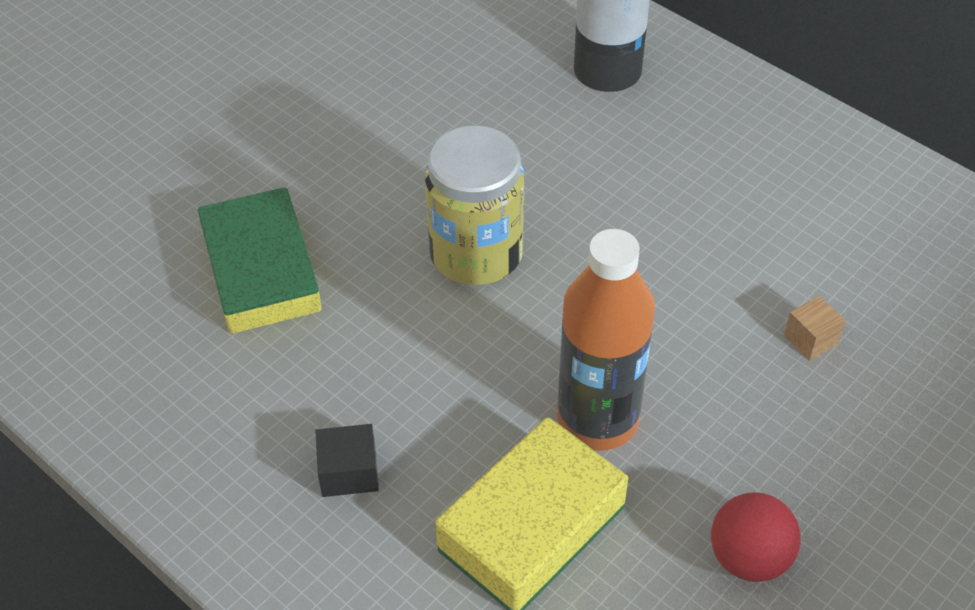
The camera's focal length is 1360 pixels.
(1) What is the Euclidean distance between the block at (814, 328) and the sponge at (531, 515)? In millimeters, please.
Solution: 260 mm
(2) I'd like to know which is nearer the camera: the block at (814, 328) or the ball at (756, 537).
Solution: the ball
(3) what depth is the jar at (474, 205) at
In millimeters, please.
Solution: 972 mm
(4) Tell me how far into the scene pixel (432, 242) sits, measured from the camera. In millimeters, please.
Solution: 1029 mm
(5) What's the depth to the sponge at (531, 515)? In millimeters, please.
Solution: 874 mm
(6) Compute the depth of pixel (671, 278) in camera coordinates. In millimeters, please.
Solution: 1046 mm
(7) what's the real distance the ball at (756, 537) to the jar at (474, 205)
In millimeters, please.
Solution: 304 mm
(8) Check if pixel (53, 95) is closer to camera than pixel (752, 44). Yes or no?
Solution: yes
